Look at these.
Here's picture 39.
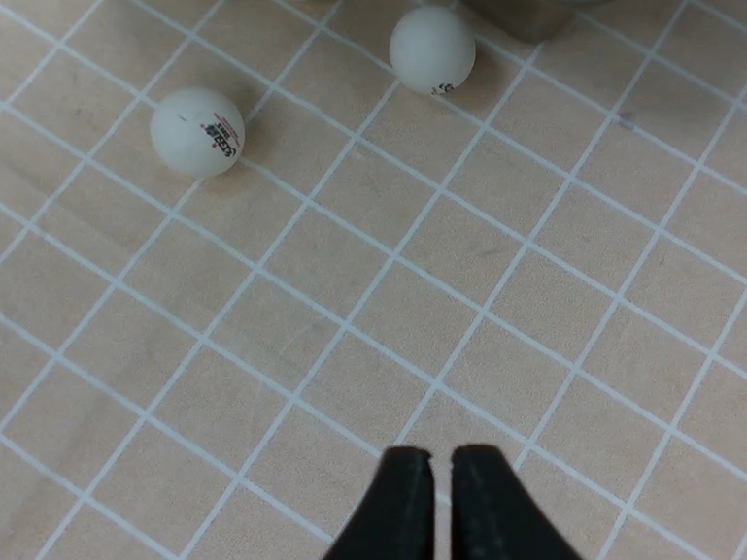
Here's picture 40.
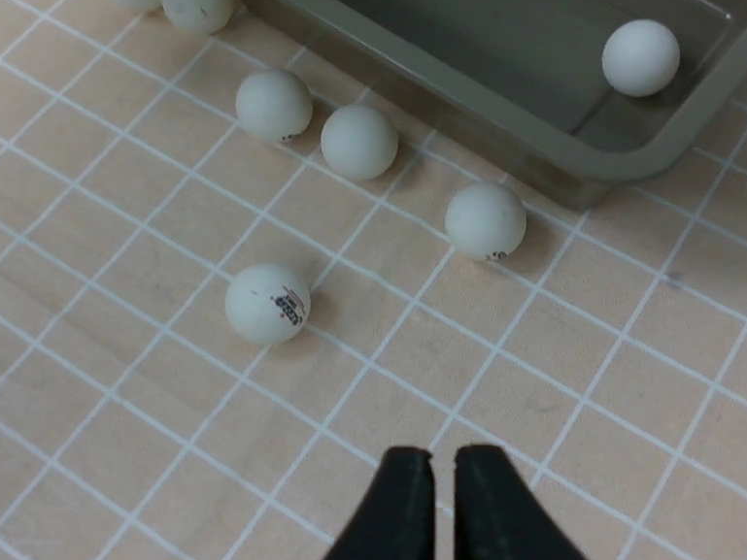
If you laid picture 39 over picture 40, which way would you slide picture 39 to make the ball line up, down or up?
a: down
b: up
a
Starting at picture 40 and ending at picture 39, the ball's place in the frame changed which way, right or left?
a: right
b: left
b
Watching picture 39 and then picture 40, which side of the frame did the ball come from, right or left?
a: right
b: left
b
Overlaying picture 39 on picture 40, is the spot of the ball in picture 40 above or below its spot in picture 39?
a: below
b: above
a
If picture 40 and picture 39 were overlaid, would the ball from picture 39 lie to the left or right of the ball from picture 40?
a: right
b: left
b
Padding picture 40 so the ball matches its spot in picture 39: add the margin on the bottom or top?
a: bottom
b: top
a
